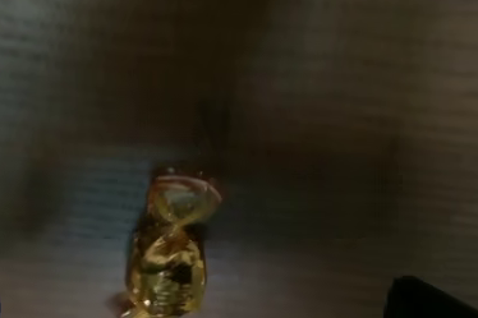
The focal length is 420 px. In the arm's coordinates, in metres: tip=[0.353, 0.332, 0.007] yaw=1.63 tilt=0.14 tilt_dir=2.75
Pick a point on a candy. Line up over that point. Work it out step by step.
Candy: at (164, 266)
Where the gripper would land: (196, 263)
Error right in the picture ≈ -0.008 m
Error up in the picture ≈ -0.001 m
Picture right, in the arm's axes = (cos(yaw), sin(yaw)) = (cos(1.63), sin(1.63)) = (-0.059, 0.998)
Picture up, in the arm's axes = (-sin(yaw), cos(yaw)) = (-0.998, -0.059)
Move = error right × picture right + error up × picture up = -0.008 × (-0.059, 0.998) + (-0.001) × (-0.998, -0.059) = (0.001, -0.008) m
Target = tip + move = (0.353, 0.332) + (0.001, -0.008) = (0.354, 0.324) m
Distance to move = √(0.001² + (-0.008)²) = 0.008 m
Already lined up (within 0.02 m)? 0.008 < 0.02, so yes
